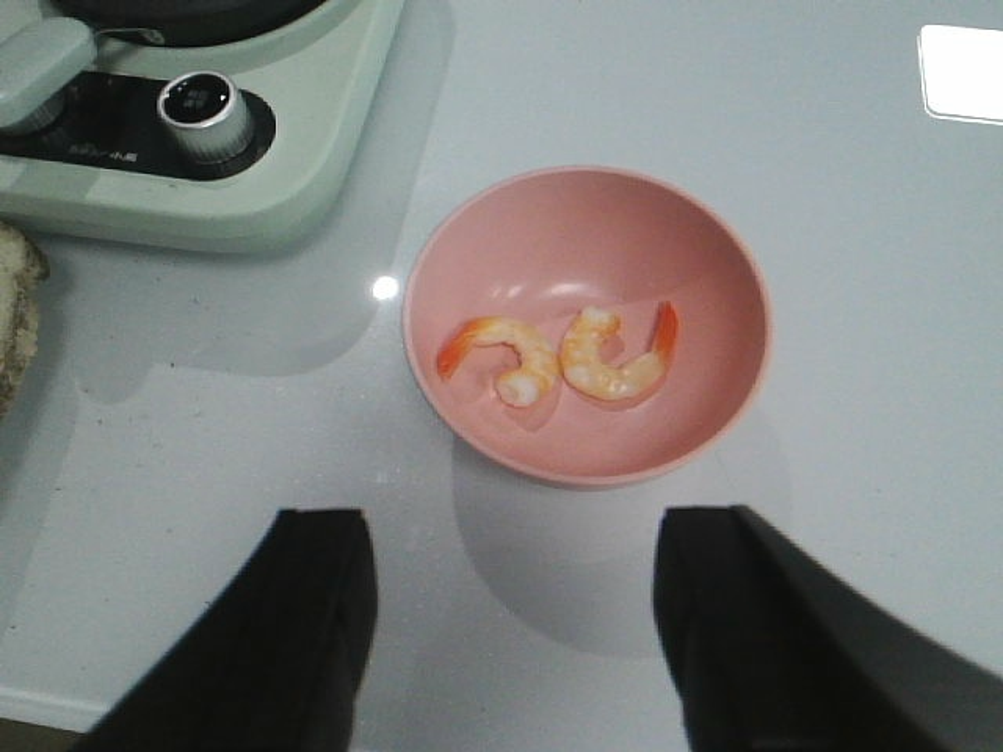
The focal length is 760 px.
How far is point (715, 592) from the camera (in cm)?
9.2
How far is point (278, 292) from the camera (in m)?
0.360
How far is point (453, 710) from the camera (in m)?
0.273
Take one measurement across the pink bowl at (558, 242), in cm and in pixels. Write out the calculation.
Actual span ≈ 13.3 cm
Edges: (465, 204), (705, 444)
Span in pixels = √((705 − 465)² + (444 − 204)²) = 339 px
